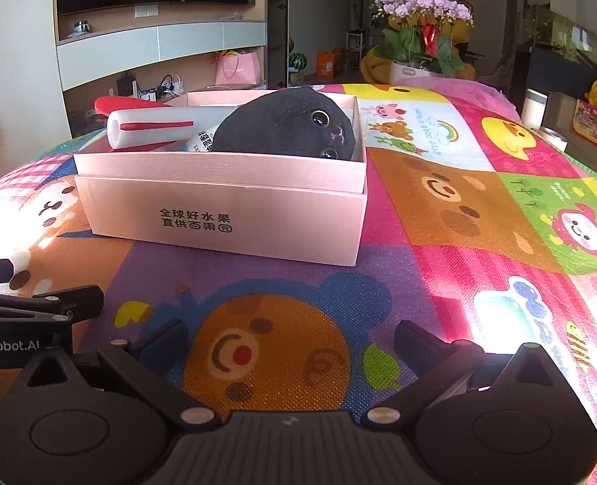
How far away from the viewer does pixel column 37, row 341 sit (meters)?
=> approximately 0.078 meters
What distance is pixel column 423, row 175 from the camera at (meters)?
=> approximately 0.311 meters
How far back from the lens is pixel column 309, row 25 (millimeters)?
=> approximately 3310 millimeters
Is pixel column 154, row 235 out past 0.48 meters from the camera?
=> no
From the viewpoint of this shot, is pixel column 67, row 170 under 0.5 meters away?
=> yes
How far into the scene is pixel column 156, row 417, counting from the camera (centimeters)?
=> approximately 5.1 centimeters
